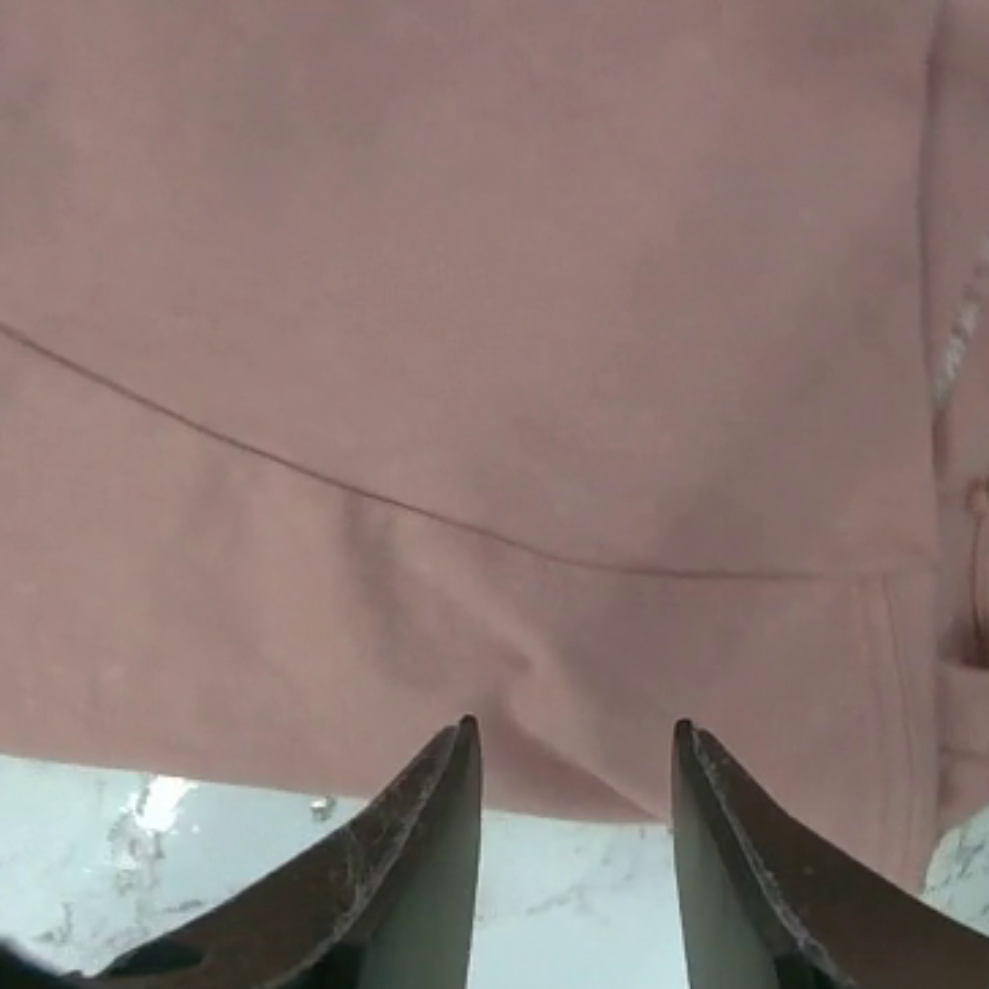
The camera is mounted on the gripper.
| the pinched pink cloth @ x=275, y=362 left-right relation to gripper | left |
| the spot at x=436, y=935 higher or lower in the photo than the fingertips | lower |
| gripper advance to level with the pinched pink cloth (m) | 0.083 |
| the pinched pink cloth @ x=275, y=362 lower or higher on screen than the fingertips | higher |
